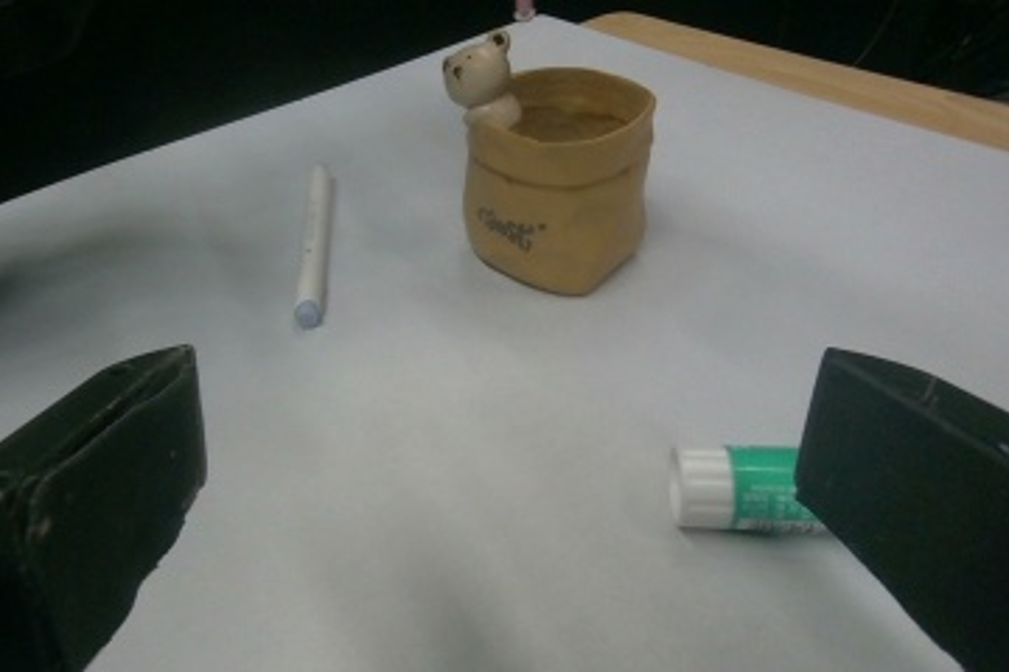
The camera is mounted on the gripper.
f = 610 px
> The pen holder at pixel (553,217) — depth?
24.9cm
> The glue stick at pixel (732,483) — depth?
17.5cm
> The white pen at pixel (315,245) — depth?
32.4cm
